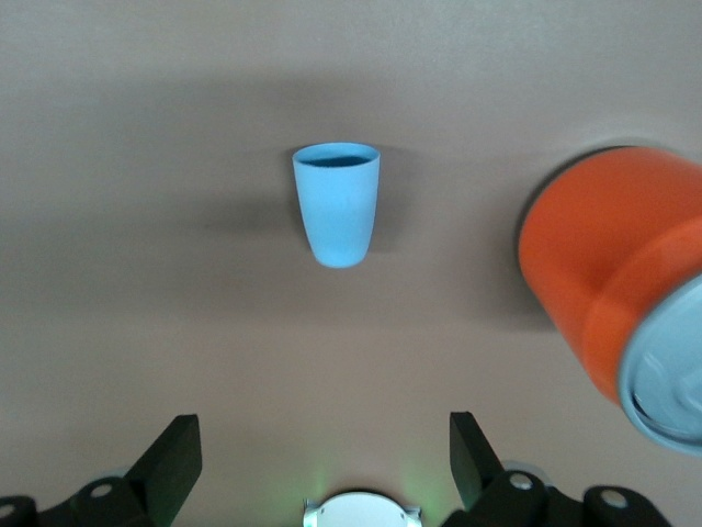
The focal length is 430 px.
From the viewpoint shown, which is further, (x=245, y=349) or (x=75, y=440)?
(x=75, y=440)

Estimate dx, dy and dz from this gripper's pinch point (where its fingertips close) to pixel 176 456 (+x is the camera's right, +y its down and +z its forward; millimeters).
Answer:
(-43, -1, -35)

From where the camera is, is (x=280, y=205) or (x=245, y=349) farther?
(x=245, y=349)

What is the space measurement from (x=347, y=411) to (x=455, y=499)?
247 millimetres

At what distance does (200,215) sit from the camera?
46.3 cm

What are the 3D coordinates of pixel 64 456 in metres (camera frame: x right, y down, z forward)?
(-0.465, 0.306, 0.675)

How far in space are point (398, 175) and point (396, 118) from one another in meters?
0.055

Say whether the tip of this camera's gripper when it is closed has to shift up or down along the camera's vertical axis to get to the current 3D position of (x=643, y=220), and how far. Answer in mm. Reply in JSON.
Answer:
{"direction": "up", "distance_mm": 91}

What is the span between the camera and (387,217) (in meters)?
0.449

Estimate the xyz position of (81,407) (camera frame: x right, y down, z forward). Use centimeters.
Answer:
(-40.1, 21.0, 61.9)

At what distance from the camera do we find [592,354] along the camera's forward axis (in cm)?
30.2

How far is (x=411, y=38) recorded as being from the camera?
0.370 meters

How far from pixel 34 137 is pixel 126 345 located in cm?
26.9

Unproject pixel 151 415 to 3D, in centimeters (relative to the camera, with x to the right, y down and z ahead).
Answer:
(-29.5, 22.0, 61.6)

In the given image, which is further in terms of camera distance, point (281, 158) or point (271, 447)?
point (271, 447)

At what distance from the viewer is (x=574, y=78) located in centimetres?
37.6

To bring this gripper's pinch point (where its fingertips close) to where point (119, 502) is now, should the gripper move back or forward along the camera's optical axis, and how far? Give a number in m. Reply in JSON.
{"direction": "back", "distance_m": 0.065}

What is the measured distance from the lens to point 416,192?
0.435 meters

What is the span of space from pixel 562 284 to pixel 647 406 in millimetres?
104

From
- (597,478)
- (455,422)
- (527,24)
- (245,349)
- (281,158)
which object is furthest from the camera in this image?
(597,478)

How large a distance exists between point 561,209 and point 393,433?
0.386 m

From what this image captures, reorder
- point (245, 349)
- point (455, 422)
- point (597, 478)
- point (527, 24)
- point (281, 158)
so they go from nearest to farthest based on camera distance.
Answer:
point (455, 422) → point (527, 24) → point (281, 158) → point (245, 349) → point (597, 478)

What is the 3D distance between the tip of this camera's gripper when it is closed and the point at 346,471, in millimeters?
544

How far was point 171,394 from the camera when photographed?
0.594 metres

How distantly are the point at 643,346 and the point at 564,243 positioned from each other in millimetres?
113

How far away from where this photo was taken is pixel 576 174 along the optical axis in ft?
1.280

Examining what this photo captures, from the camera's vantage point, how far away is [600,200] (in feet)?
1.113
